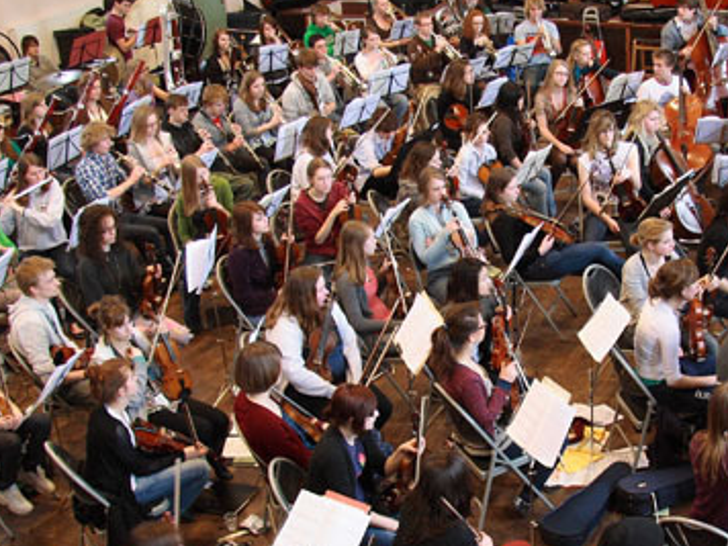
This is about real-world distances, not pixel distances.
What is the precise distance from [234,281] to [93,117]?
116 inches

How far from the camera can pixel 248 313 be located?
7.24m

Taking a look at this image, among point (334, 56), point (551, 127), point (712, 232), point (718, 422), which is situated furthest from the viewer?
point (334, 56)

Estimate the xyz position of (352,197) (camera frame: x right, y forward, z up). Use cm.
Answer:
(-7, 805, 49)

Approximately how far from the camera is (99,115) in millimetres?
9683

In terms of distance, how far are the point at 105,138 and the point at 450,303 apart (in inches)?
133

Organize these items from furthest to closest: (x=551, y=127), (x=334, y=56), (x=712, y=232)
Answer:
(x=334, y=56)
(x=551, y=127)
(x=712, y=232)

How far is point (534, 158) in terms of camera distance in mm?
8007

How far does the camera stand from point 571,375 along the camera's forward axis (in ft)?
24.1

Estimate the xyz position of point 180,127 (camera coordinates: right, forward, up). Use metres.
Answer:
(-1.38, 9.58, 1.10)

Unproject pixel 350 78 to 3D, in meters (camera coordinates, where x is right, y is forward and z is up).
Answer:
(-0.10, 10.68, 1.67)

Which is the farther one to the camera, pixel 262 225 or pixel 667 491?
pixel 262 225

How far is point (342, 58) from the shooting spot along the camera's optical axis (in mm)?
11499

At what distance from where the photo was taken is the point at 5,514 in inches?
259

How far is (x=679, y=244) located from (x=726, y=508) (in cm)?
321

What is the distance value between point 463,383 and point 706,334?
4.63 feet

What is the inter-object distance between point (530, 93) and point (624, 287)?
4474 mm

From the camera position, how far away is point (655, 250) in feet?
20.3

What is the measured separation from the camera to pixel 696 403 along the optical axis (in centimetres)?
582

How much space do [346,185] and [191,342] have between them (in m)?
1.51

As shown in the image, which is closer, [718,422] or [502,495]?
[718,422]

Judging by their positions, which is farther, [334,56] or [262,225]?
[334,56]

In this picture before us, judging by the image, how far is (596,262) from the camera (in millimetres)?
7537
